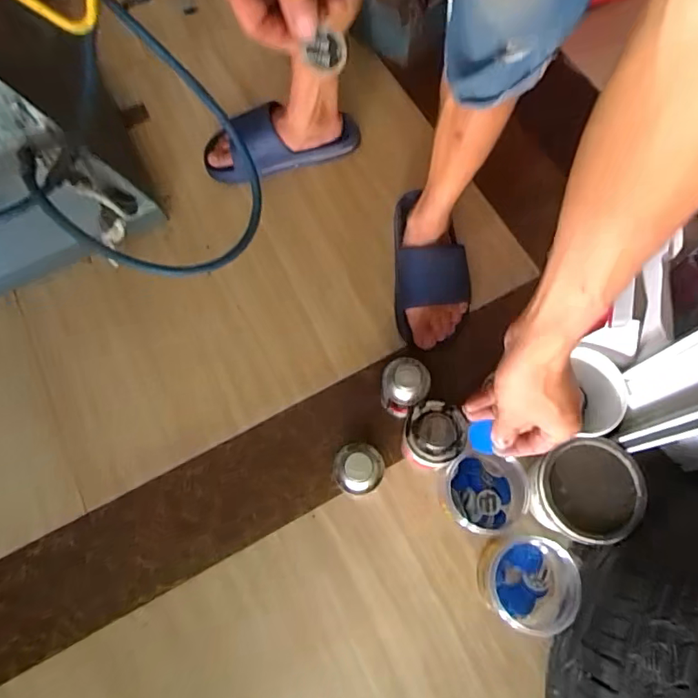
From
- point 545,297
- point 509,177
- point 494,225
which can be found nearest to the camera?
point 545,297

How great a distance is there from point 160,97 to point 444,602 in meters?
1.064

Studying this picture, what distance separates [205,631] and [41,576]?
0.791 ft

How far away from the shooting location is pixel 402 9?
34.39 inches

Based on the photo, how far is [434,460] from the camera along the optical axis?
663 millimetres

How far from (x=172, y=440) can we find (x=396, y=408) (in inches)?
14.01

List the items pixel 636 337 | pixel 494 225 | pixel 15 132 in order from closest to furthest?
pixel 636 337, pixel 15 132, pixel 494 225

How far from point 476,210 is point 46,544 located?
856 millimetres

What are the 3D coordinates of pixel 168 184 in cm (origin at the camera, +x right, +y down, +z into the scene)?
(-33.8, -30.9, 94.4)

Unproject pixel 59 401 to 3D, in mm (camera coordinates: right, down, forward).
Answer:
(-464, 84, 819)

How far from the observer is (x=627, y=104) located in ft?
0.854

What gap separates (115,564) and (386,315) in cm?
53.9

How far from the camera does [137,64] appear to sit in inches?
41.45

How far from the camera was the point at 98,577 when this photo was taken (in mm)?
702

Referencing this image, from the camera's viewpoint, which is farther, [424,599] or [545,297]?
[424,599]

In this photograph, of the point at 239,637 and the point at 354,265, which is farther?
the point at 354,265

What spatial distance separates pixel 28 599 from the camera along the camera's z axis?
68.4 centimetres

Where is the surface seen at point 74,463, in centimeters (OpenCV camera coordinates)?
(-41.4, 17.3, 77.3)

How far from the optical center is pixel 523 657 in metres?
0.658

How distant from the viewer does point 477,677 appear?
0.655 metres

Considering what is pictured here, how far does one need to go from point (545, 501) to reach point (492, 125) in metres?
0.467

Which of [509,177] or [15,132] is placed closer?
[15,132]

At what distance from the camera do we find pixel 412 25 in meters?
0.911
